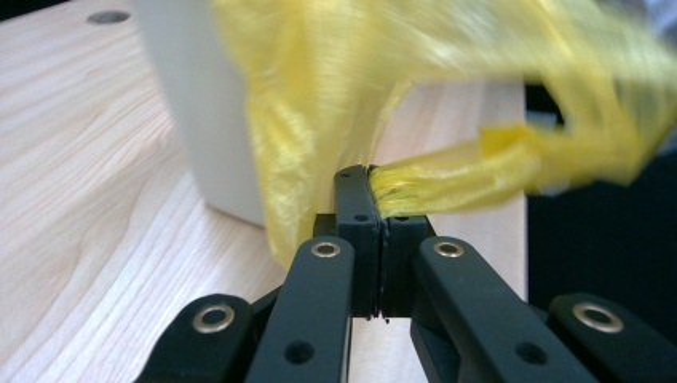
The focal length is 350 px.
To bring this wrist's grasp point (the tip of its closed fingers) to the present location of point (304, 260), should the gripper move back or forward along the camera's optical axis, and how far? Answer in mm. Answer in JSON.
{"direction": "back", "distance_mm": 42}

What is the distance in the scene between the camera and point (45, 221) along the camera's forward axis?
0.215 m

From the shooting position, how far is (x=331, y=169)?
135 millimetres

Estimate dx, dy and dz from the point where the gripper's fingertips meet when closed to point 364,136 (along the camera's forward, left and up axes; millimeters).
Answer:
(24, -1, 29)

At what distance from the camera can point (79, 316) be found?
0.176 metres

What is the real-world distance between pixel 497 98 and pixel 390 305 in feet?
1.117

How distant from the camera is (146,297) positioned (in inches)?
7.29

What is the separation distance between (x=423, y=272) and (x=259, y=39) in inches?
3.57

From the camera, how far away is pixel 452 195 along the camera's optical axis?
0.117 meters

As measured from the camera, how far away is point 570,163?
0.382 feet

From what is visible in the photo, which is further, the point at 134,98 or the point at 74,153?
the point at 134,98

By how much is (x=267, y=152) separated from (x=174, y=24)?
2.52 inches

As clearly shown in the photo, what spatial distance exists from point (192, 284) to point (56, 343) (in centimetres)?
6.4

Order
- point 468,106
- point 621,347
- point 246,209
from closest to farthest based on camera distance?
point 621,347 < point 246,209 < point 468,106

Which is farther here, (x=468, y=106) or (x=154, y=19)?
(x=468, y=106)

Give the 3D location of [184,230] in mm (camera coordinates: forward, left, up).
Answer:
(217, 97, -24)

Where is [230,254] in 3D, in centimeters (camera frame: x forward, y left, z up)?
(20.8, 6.5, -3.8)

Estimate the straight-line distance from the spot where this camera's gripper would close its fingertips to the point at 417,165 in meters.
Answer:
0.029

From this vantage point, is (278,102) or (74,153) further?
(74,153)

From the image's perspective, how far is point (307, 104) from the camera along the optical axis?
0.404 feet

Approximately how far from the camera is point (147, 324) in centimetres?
17.5

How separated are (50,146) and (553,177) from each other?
332mm

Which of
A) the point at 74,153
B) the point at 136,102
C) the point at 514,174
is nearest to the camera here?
the point at 514,174

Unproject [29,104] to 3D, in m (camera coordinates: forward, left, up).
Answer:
(0.300, 0.270, 0.076)

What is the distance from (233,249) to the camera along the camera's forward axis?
21.0 centimetres

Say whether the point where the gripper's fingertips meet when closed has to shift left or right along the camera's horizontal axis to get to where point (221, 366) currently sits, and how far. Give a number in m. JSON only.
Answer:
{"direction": "left", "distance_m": 0.026}

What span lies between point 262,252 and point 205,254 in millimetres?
34
